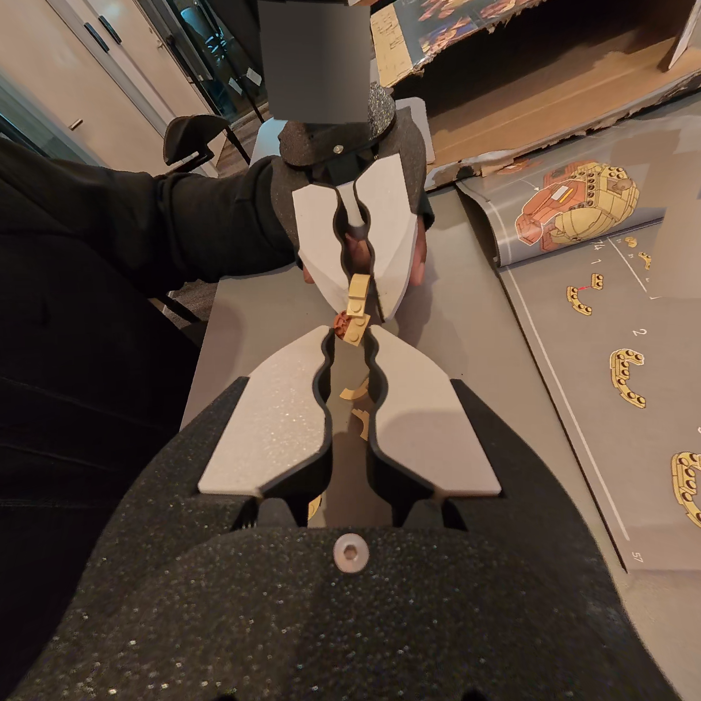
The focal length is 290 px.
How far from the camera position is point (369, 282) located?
0.149 metres

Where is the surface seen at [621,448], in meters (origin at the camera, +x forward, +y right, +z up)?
(0.147, 0.135, -0.049)

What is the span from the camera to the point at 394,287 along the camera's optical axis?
147 mm

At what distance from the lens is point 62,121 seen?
1799mm

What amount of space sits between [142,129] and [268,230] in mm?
3110

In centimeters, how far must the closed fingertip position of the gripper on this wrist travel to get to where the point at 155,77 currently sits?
397.5

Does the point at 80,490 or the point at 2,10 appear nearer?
the point at 80,490

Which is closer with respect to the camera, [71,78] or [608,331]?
[608,331]

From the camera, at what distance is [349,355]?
0.799 feet

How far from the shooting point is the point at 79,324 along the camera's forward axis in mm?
244

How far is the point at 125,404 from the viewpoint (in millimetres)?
249

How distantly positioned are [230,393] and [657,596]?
0.618ft

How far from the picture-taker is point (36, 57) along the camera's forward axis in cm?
175.2

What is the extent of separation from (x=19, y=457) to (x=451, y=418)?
10.05 inches

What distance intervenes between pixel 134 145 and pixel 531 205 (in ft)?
10.201

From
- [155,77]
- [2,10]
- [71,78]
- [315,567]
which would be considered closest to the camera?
[315,567]

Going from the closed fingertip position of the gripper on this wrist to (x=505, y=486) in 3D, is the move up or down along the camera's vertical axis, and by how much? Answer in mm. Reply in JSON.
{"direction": "down", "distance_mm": 40}

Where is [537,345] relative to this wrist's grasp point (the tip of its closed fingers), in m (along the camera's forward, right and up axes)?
(0.041, 0.118, -0.007)

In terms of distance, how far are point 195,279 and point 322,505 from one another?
34.5 centimetres

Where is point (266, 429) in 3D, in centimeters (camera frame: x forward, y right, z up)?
(7.6, -2.2, -2.1)

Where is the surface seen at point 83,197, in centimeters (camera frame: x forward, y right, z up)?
(29.2, -26.5, 15.2)

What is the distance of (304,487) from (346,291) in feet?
0.328

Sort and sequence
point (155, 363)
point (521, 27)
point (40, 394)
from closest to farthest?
point (40, 394)
point (155, 363)
point (521, 27)

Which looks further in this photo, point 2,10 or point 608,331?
point 2,10

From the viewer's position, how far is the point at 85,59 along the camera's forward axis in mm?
2054

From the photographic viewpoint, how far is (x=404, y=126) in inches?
6.49

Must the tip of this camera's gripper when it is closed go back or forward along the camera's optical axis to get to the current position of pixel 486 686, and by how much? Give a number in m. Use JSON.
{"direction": "back", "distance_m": 0.107}
